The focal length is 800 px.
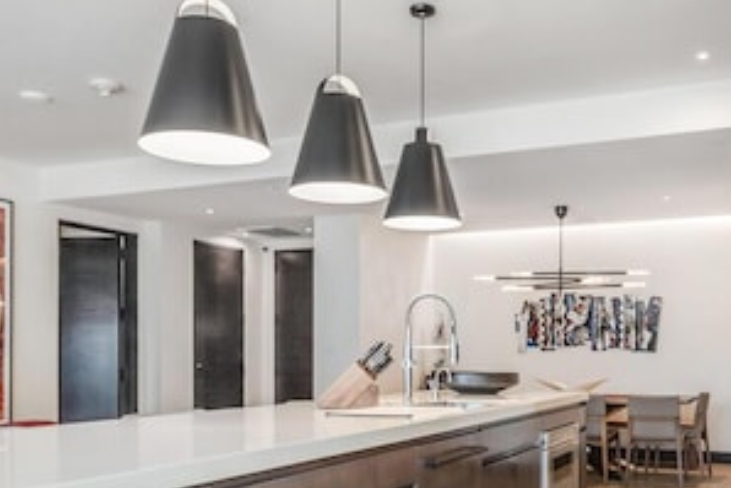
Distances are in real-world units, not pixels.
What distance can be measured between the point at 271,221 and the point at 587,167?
379 centimetres

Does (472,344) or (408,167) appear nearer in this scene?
(408,167)

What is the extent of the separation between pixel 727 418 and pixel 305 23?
5.84m

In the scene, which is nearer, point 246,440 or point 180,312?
point 246,440

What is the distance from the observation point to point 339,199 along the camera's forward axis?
3.17m

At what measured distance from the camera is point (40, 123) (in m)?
6.03

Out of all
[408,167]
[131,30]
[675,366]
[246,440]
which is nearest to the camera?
[246,440]

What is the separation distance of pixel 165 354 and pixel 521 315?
3.77 meters

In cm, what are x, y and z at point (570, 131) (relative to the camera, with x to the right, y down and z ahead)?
(128, -70, 495)

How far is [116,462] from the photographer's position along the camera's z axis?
64.9 inches

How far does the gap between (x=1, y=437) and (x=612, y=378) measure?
710 cm

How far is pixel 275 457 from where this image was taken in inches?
74.0

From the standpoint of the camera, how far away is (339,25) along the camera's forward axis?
406 centimetres

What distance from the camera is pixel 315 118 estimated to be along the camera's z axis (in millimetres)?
3024

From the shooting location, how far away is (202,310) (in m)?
9.23

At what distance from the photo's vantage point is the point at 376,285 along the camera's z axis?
7.42m

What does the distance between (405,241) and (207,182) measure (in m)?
2.33

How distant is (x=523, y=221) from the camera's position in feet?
26.2

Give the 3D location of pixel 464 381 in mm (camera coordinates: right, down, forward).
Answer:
(586, 807, 4607)

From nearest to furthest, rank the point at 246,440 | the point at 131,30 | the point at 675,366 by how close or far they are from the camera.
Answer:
the point at 246,440
the point at 131,30
the point at 675,366

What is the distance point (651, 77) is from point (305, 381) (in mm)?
7067

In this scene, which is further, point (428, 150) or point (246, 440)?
point (428, 150)

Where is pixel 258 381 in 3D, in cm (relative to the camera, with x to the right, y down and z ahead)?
(-133, 178, 1041)
